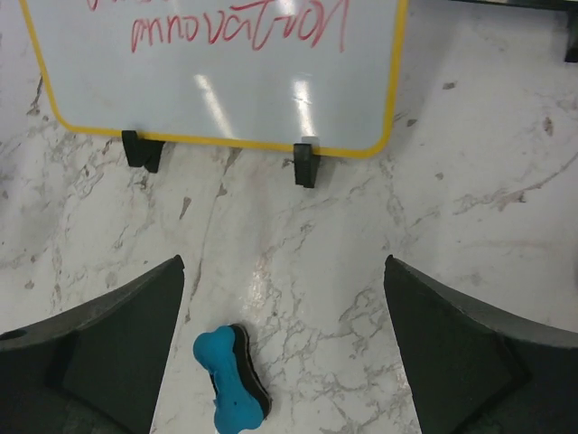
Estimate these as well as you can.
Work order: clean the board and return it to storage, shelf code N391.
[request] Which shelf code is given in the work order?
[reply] Shelf code N391
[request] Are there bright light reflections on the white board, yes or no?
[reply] Yes
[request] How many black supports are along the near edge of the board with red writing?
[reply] Two supports
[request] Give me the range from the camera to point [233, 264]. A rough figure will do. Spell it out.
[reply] Twenty-nine centimetres.
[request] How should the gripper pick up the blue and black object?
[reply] Grip it gently across its narrow sides
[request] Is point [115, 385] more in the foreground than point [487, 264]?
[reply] Yep.
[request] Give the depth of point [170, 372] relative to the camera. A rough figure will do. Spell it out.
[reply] Twenty-nine centimetres.
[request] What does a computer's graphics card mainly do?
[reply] It produces the images that are shown on the screen.
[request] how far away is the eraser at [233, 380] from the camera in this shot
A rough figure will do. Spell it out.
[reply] Twenty-five centimetres.
